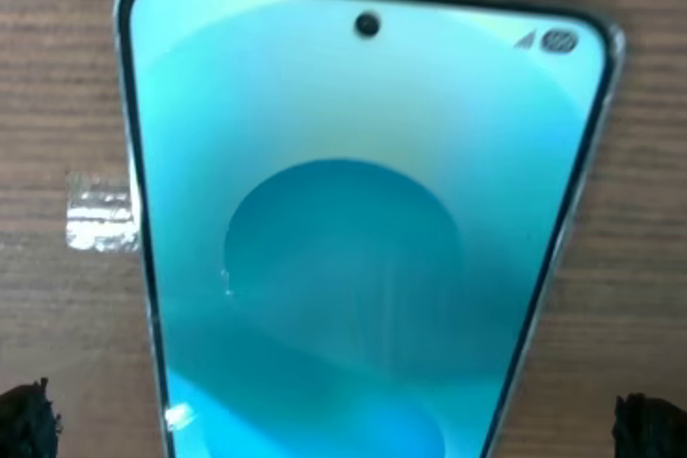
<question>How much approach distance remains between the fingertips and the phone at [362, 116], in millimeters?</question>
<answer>About 18 millimeters, forward only.</answer>
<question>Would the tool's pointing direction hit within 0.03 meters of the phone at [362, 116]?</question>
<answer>no</answer>
